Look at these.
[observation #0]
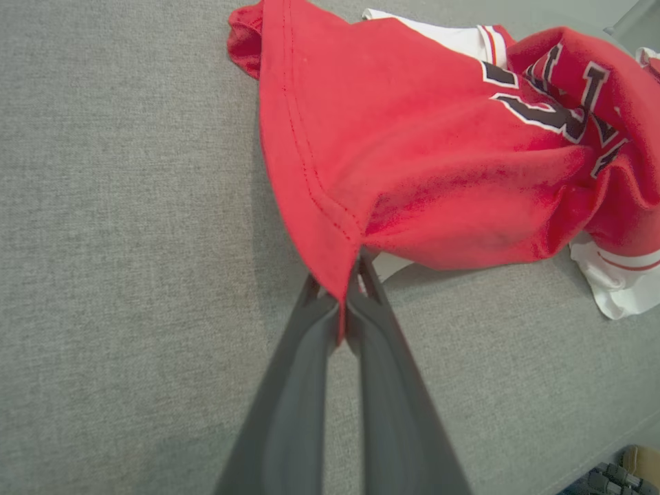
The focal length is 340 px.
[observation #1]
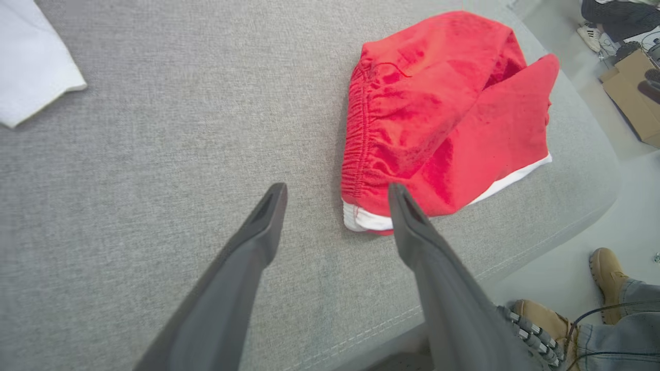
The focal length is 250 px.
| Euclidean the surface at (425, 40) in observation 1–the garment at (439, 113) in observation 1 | 4.3 inches. |
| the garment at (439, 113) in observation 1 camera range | 6.5 inches. |
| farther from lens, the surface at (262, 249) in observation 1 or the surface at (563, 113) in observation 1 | The surface at (563, 113) in observation 1. |
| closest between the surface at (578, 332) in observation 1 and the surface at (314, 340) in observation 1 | The surface at (314, 340) in observation 1. |
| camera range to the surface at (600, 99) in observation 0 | 8.1 inches. |
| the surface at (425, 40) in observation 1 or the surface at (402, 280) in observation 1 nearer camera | The surface at (402, 280) in observation 1. |
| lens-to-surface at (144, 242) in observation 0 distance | 5.8 inches. |
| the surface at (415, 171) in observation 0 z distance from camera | 6.5 inches. |
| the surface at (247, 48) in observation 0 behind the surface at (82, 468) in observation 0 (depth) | 3.3 inches. |
